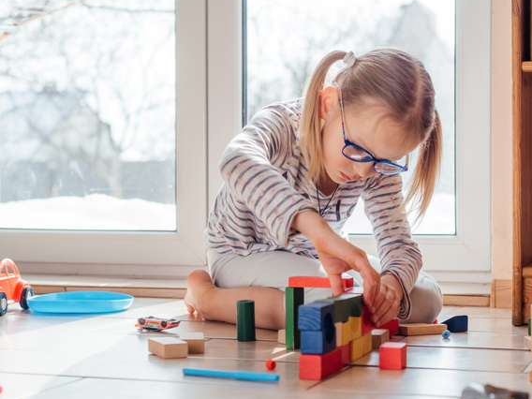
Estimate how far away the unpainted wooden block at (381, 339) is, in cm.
102.7
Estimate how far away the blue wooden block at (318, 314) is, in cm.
79.3
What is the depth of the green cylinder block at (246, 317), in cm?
108.2
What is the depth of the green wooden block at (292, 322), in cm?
100.7
